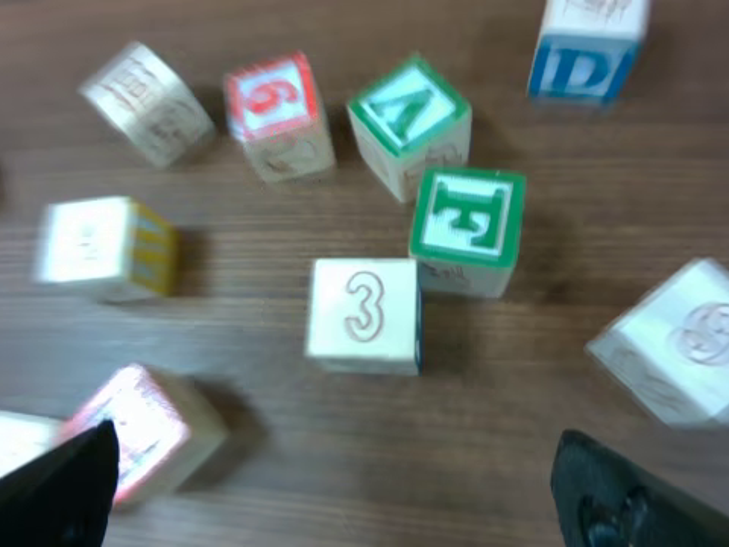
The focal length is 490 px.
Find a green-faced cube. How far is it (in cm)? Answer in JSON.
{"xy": [467, 228], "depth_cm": 14.5}
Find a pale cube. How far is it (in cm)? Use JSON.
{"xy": [277, 114], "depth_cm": 17.3}
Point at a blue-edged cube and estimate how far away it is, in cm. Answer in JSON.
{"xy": [591, 35], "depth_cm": 15.7}
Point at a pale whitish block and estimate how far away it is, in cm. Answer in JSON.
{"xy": [702, 350], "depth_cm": 12.2}
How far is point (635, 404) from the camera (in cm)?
14.8
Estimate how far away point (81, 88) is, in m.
0.24
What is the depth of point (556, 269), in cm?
16.6
